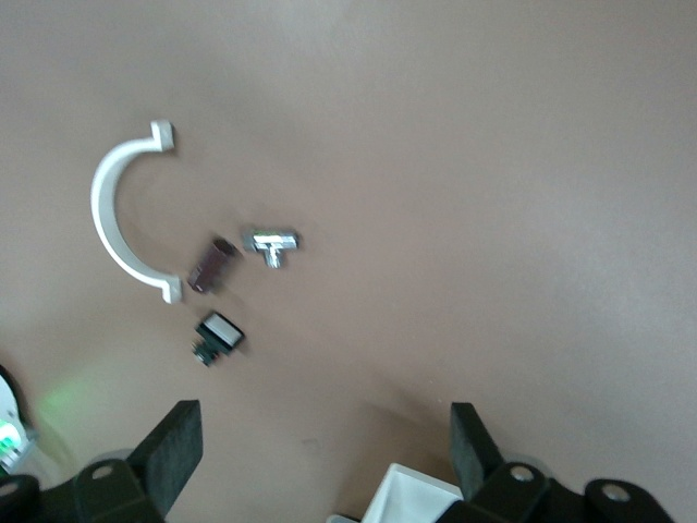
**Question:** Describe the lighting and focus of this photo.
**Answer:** The lighting is soft and fairly dim with faint shadows, and the image is slightly soft but the objects are clear enough to make out.

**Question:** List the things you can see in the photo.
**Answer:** A white C-shaped piece, a dark brown cylinder, a shiny metal T-shaped fitting, a small dark part with a pale face, a white box-like item, a device with a green light, and black gripper fingers.

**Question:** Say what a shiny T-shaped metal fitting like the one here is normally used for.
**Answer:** A fitting of that shape is normally used to join three pipes or tubes together.

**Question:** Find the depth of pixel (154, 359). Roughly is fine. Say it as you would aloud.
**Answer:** Twenty-one inches

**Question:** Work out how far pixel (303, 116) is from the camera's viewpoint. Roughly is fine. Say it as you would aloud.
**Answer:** Seventeen inches

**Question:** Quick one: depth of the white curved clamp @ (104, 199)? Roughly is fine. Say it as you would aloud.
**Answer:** Nineteen inches

